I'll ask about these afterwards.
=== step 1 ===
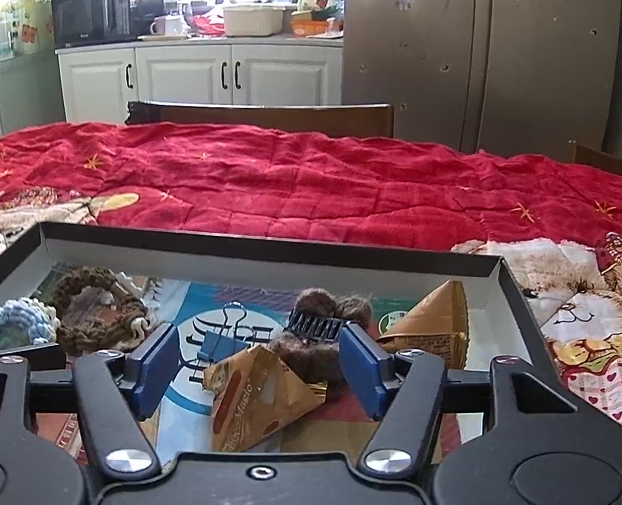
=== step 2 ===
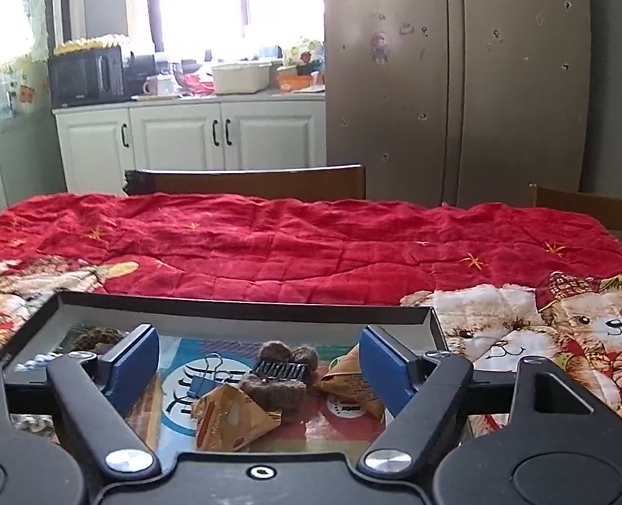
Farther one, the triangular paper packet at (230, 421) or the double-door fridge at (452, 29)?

the double-door fridge

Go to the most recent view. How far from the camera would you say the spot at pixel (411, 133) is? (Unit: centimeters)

approx. 136.5 centimeters

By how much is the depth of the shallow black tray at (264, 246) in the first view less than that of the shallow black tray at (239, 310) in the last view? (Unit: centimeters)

6.9 centimeters

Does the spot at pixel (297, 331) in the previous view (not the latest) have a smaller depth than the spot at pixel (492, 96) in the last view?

yes

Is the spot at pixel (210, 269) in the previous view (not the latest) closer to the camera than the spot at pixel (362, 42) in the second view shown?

yes

